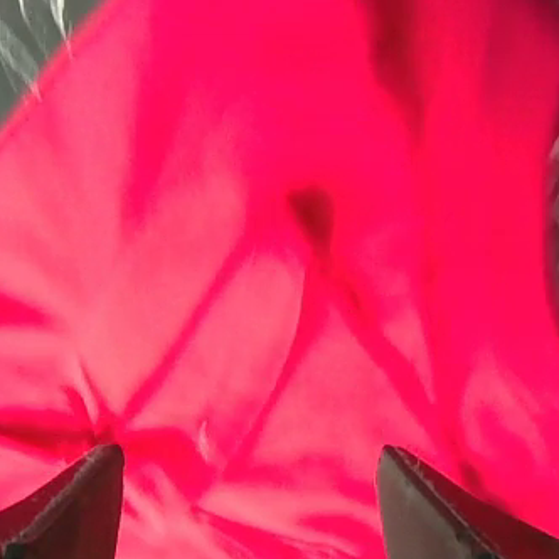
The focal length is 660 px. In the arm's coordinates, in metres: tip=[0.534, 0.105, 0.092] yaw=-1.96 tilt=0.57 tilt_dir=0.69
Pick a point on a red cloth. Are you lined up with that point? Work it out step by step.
Red cloth: at (246, 253)
Where the gripper would land: (369, 311)
Offset right in the image ~ -0.043 m
Offset up in the image ~ 0.012 m
Image right, in the arm's axes = (cos(yaw), sin(yaw)) = (cos(-1.96), sin(-1.96)) = (-0.379, -0.925)
Image up, in the arm's axes = (-sin(yaw), cos(yaw)) = (0.925, -0.379)
Move = offset right * image right + offset up * image up = -0.043 * (-0.379, -0.925) + 0.012 * (0.925, -0.379) = (0.027, 0.035) m
New position = tip + move = (0.534, 0.105) + (0.027, 0.035) = (0.561, 0.140) m
Distance to move = sqrt(0.027**2 + 0.035**2) = 0.044 m
Lined up (within 0.02 m)? 0.044 >= 0.02, so no
